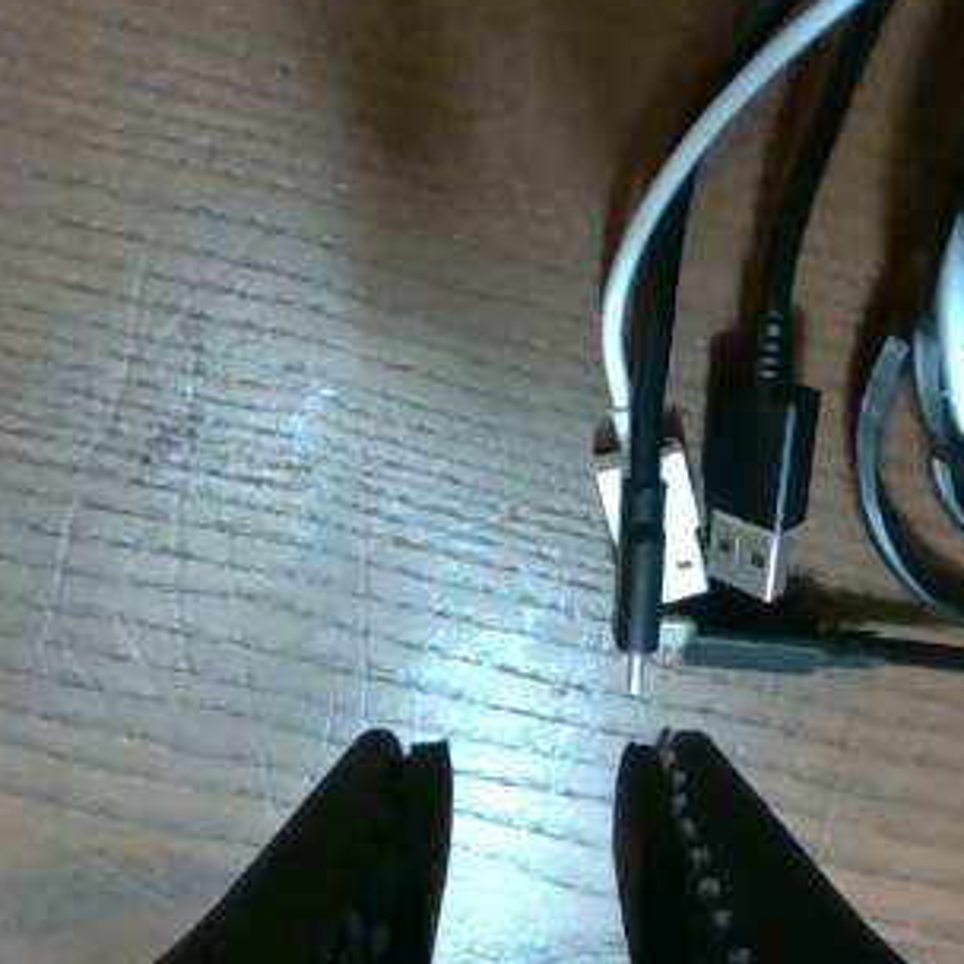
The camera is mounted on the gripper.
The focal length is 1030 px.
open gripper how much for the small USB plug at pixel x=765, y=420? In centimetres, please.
1.5 centimetres
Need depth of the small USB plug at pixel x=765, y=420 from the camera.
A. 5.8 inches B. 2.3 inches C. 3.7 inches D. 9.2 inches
A
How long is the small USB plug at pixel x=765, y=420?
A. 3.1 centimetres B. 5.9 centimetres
A
